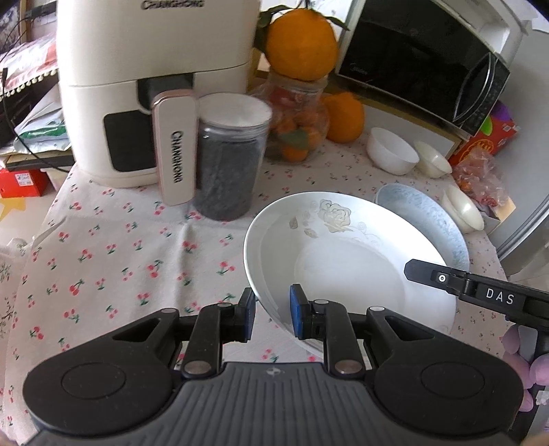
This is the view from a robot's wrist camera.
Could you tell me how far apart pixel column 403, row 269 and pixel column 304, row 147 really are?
8.6 inches
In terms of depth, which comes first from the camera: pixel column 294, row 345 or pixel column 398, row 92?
pixel column 294, row 345
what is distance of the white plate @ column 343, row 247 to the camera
8.6 inches
